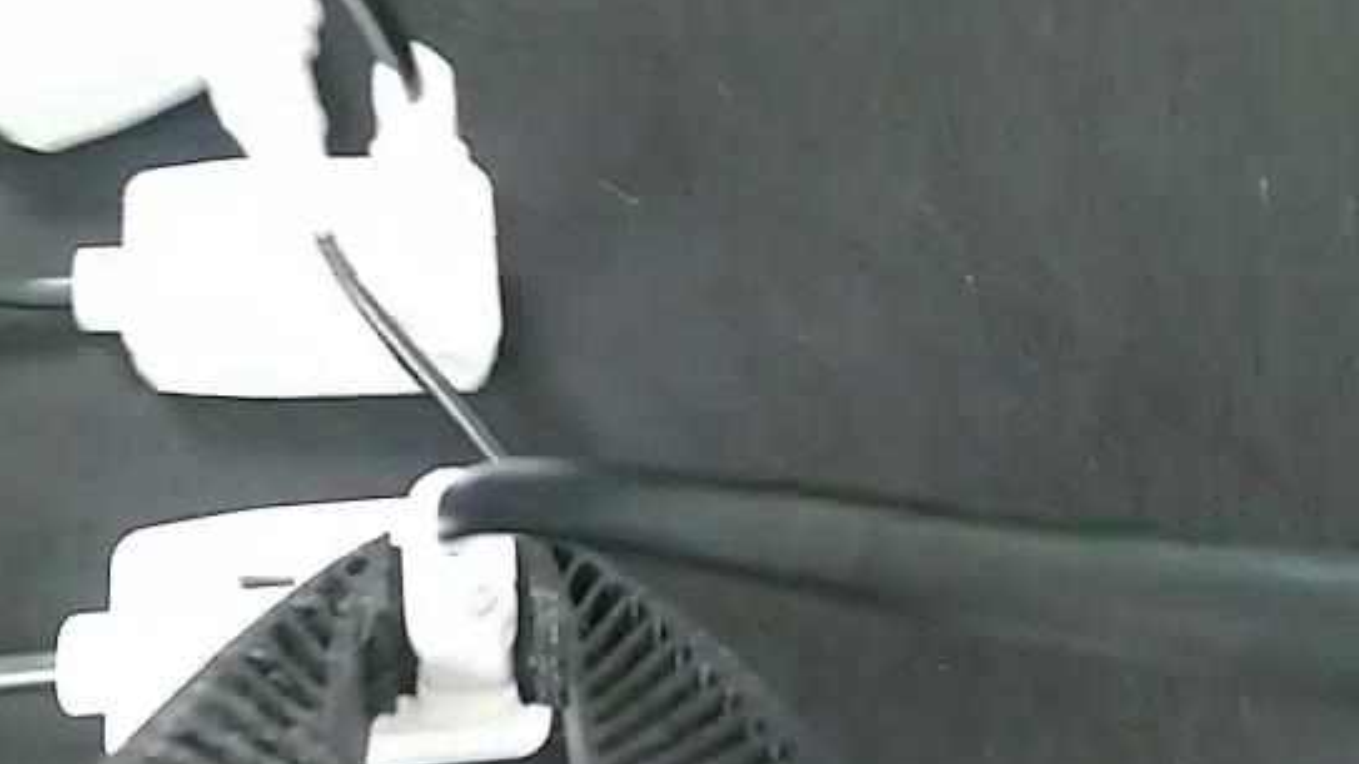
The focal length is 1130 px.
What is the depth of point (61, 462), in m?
0.159
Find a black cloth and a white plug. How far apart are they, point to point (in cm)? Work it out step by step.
Black cloth: at (922, 161), depth: about 18.9 cm
White plug: at (221, 296), depth: about 15.2 cm
Offset in the image plane: about 10.9 cm
Depth offset = 18.9 - 15.2 = 3.7 cm
Distance = sqrt(offset in the image plane^2 + depth offset^2) = sqrt(10.9^2 + 3.7^2) = 11.5 cm
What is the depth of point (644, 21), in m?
0.189
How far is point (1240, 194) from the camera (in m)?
0.196
